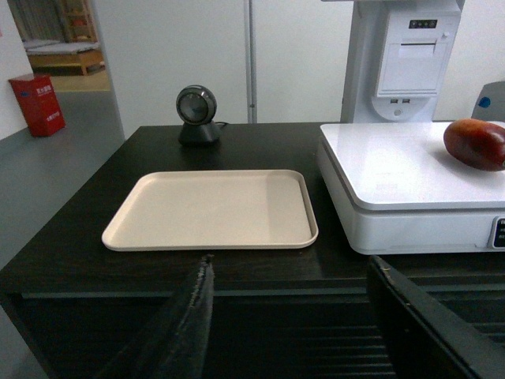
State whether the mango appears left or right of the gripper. Right.
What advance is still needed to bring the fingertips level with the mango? 30.6 centimeters.
